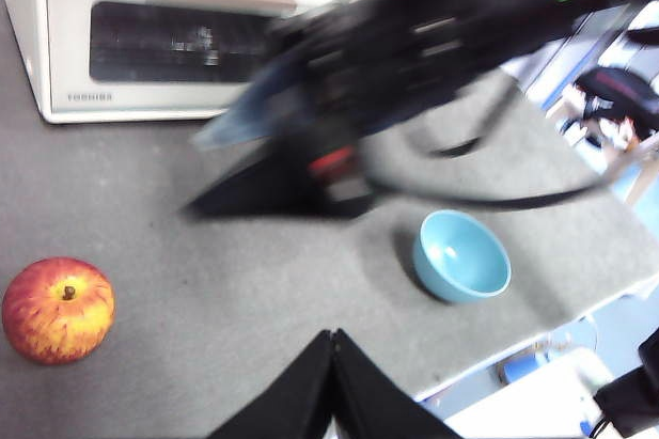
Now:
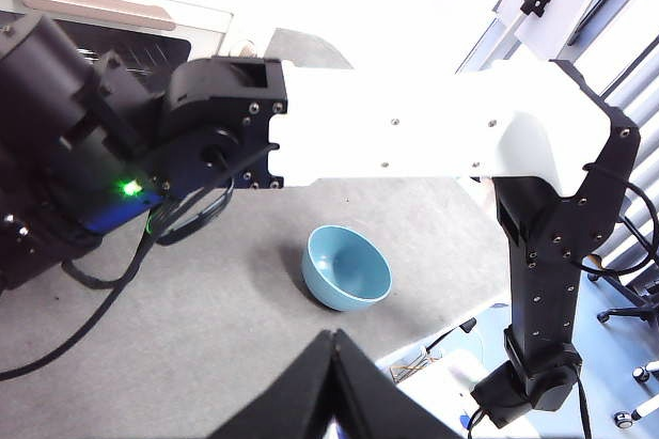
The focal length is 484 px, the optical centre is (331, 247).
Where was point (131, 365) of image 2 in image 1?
[251, 350]
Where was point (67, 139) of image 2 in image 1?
moved
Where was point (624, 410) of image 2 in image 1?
out of view
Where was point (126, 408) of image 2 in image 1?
[247, 392]
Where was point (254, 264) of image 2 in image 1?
[364, 249]
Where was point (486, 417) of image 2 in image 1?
[610, 424]
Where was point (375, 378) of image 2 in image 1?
on the gripper
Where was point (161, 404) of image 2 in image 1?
hidden
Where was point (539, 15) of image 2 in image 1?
out of view
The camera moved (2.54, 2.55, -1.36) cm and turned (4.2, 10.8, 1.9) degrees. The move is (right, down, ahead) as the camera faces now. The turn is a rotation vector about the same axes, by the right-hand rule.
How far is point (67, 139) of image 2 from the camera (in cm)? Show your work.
Match in image 1: it moved, so can't triangulate
Depth: about 24.8 cm
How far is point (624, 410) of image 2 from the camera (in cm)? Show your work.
Match in image 1: out of view, so can't triangulate
Depth: about 222.6 cm
